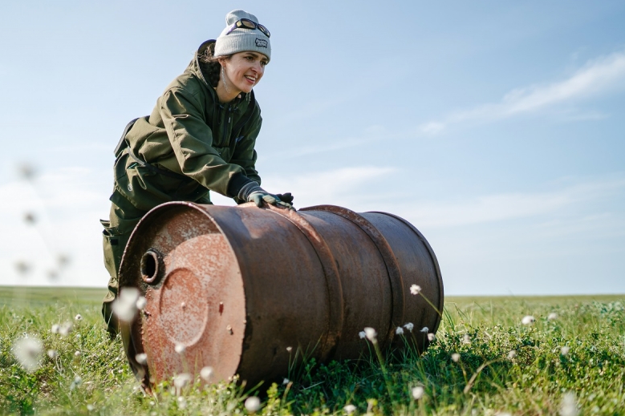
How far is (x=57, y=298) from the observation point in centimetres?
774

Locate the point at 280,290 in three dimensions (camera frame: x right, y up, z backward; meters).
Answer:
(-0.16, -0.40, -2.73)

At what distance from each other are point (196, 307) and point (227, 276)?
30 cm

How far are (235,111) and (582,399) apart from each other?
314cm

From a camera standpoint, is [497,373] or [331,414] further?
[497,373]

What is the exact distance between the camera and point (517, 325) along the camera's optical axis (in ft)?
16.6

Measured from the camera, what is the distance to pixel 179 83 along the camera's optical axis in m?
4.13

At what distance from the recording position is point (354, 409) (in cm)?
238

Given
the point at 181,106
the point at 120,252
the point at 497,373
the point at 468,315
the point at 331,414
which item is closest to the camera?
the point at 331,414

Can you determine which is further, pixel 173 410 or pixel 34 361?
pixel 34 361

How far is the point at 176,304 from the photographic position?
3062 mm

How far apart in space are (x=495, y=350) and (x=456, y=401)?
1.37 metres

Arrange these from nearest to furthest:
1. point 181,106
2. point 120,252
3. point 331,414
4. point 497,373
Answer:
1. point 331,414
2. point 497,373
3. point 181,106
4. point 120,252

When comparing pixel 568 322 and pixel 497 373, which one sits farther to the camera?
pixel 568 322

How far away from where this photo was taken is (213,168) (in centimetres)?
354

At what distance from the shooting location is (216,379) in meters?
2.83

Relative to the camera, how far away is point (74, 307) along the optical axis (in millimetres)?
6584

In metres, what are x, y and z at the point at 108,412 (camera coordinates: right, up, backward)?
(-0.98, -0.98, -2.70)

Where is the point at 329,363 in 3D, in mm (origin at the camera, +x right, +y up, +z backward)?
(91, -847, -3054)

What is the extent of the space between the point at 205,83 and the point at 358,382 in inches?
96.2

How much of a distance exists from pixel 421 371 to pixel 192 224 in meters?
1.46

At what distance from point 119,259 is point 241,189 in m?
1.81

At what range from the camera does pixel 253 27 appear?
424 centimetres
